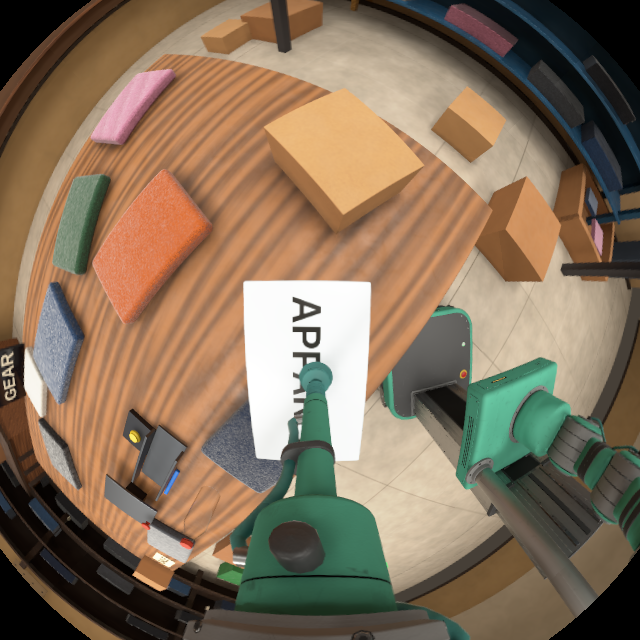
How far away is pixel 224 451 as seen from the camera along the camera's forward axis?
463 millimetres

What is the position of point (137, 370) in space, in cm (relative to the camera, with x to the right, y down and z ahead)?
(-48.2, 13.3, 48.6)

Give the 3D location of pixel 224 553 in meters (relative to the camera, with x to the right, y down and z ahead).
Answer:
(-0.946, 2.314, 1.385)

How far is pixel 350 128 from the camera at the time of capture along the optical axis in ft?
1.001

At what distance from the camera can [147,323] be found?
471 mm

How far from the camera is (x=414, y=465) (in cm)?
143.6

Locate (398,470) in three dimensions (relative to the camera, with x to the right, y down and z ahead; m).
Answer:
(0.579, 1.109, 1.437)

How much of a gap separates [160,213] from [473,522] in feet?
11.767

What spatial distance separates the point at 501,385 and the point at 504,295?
1.256m

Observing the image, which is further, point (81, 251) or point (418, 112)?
point (418, 112)

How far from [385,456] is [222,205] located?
1.678m

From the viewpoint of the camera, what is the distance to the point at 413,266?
1.528ft

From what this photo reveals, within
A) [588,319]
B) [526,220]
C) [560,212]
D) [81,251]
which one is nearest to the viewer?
[81,251]

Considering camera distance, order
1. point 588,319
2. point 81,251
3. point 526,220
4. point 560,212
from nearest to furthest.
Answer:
point 81,251
point 526,220
point 560,212
point 588,319

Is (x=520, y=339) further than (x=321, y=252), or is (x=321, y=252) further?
(x=520, y=339)

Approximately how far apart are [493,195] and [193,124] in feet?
5.748

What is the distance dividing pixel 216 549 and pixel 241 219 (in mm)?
2920

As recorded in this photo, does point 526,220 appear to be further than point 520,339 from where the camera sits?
No

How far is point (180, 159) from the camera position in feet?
1.378

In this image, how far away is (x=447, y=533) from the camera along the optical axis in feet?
5.320

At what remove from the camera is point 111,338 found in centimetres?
47.4

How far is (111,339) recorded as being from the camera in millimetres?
474

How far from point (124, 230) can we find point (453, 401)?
1297 mm
